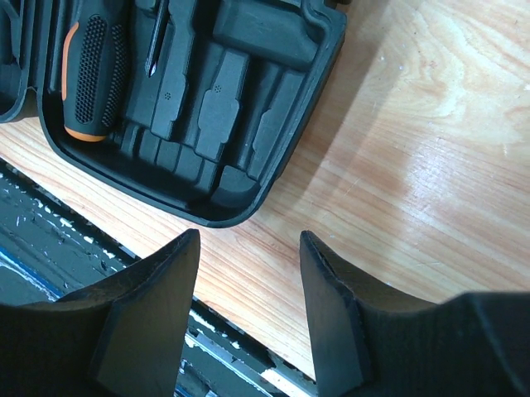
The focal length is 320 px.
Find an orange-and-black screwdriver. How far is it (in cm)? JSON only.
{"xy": [96, 64], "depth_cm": 15.9}
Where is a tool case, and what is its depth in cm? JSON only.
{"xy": [207, 130], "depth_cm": 15.5}
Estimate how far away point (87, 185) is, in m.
0.22
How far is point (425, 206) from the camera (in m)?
0.15
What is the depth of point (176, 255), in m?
0.11
